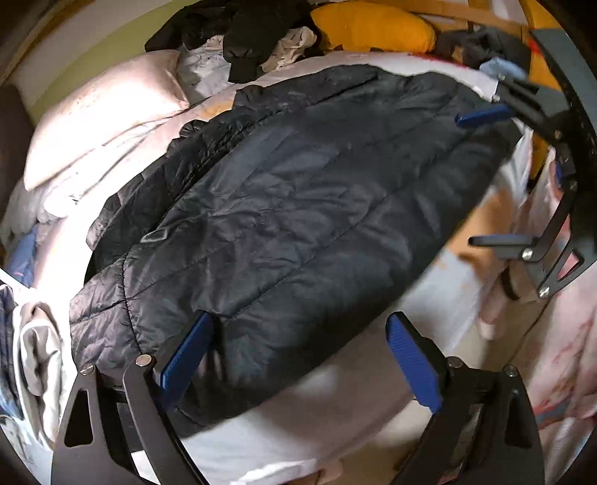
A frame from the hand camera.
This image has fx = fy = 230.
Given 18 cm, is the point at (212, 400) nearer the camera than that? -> yes
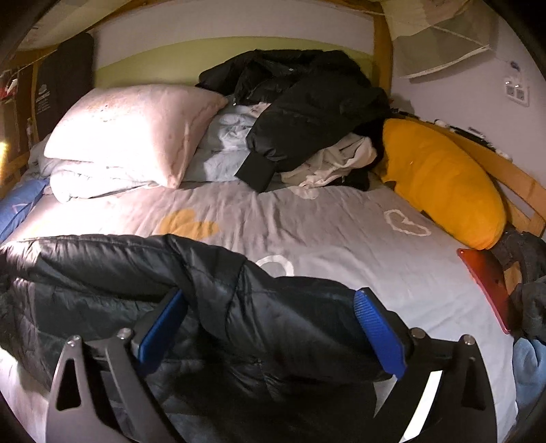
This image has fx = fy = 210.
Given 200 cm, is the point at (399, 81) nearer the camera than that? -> yes
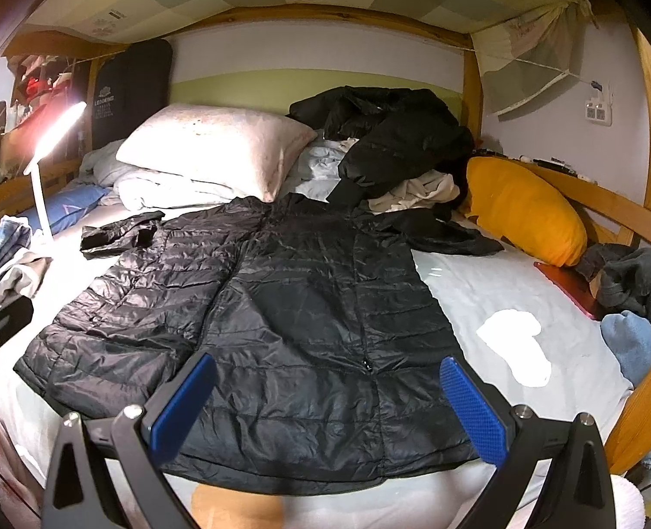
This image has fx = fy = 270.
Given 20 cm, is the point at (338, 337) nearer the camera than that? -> no
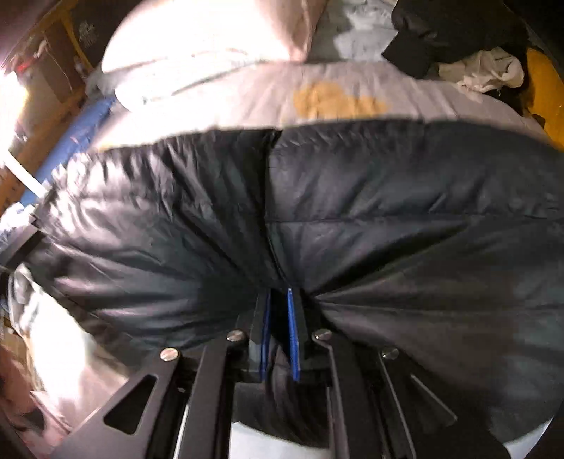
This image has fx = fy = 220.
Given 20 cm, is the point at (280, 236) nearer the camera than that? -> yes
